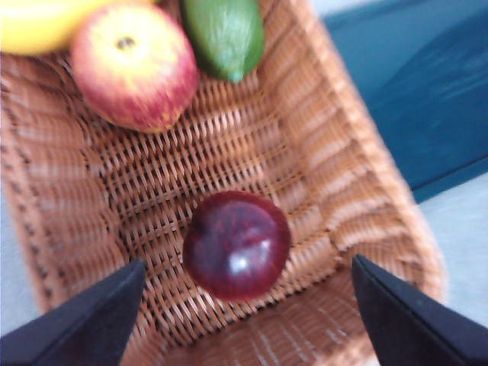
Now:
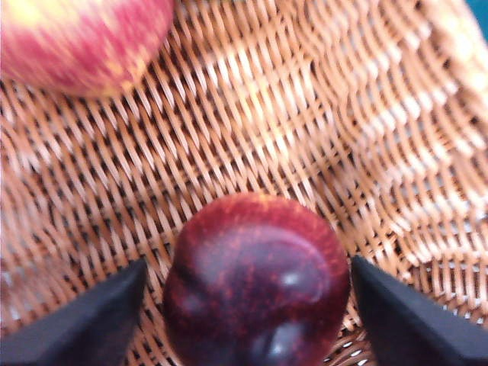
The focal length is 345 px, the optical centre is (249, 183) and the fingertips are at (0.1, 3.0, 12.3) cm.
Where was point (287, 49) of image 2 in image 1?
[264, 111]
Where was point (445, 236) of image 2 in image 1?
[359, 228]
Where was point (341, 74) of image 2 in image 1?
[295, 128]
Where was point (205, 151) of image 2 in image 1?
[210, 169]
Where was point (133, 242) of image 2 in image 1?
[160, 225]
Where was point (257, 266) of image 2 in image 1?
[238, 218]
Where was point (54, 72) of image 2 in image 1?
[136, 116]
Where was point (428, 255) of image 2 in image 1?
[351, 241]
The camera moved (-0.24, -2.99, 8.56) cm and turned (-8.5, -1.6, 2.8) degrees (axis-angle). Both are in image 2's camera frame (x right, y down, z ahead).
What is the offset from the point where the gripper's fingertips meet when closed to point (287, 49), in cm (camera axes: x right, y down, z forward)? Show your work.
Match in image 1: (264, 111)
Lens distortion: small
With the camera's turn undone = (264, 111) rotated by (8.5, 1.6, -2.8) degrees = (270, 54)
Parallax in x = 270 - 287 = -17 px
Pixels from centre = 270 - 249 = 21 px
Depth = (focal length * move right - pixels from centre * move ahead) / parallax = (345 * (-0.24) - 21 * 8.56) / (-17) = (-82.8 - 179.76) / (-17) = -262.56 / (-17) = 15.4 cm
Right of the camera = (x - centre x) * depth / focal length = (287 - 249) * 15.4 / 345 = 1.7 cm
Down from the camera = (y - centre y) * depth / focal length = (49 - 183) * 15.4 / 345 = -6.0 cm
From the fingertips = (right, down, depth) - fingertips = (1.7, -6.0, 15.4) - (0.1, 3.0, 12.3) = (1.6, -9.0, 3.1) cm
Would closing now pinch that exact spot? no
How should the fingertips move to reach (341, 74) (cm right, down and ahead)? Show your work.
Match in image 1: (295, 128)
Lens distortion: small
With the camera's turn undone = (295, 128) rotated by (8.5, 1.6, -2.8) degrees = (303, 71)
Parallax in x = 303 - 341 = -38 px
Pixels from centre = 303 - 249 = 54 px
Depth = (focal length * move right - pixels from centre * move ahead) / parallax = (345 * (-0.24) - 54 * 8.56) / (-38) = (-82.8 - 462.24) / (-38) = -545.04 / (-38) = 14.3 cm
Right of the camera = (x - centre x) * depth / focal length = (341 - 249) * 14.3 / 345 = 3.8 cm
Down from the camera = (y - centre y) * depth / focal length = (74 - 183) * 14.3 / 345 = -4.5 cm
From the fingertips = (right, down, depth) - fingertips = (3.8, -4.5, 14.3) - (0.1, 3.0, 12.3) = (3.7, -7.5, 2.0) cm
Would closing now pinch that exact spot? no
